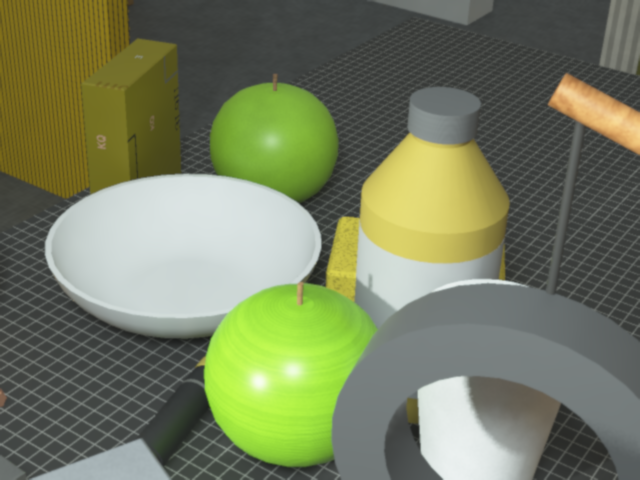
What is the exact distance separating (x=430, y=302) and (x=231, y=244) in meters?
0.296

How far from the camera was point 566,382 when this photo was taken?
1.037 feet

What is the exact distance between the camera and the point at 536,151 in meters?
0.760

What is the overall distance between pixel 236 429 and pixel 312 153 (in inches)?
9.10

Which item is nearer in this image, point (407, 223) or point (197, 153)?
point (407, 223)

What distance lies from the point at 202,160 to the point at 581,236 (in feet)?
0.834

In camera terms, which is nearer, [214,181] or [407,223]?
[407,223]

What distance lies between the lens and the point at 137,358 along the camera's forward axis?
543 mm

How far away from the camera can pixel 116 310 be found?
515 millimetres

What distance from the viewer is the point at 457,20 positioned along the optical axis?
9.088 feet

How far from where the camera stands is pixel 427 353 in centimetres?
33.0

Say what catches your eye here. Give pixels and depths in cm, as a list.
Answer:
- bowl [179,251]: 62.3 cm

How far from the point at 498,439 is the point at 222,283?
0.213 m

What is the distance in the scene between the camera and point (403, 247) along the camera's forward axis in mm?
462

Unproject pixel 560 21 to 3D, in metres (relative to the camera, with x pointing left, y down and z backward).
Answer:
(-0.628, -0.570, -2.820)

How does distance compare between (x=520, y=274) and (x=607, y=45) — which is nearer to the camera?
(x=520, y=274)

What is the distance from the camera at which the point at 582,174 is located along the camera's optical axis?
73.2cm

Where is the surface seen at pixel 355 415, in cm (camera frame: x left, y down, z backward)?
(-1.2, 5.7, -35.4)
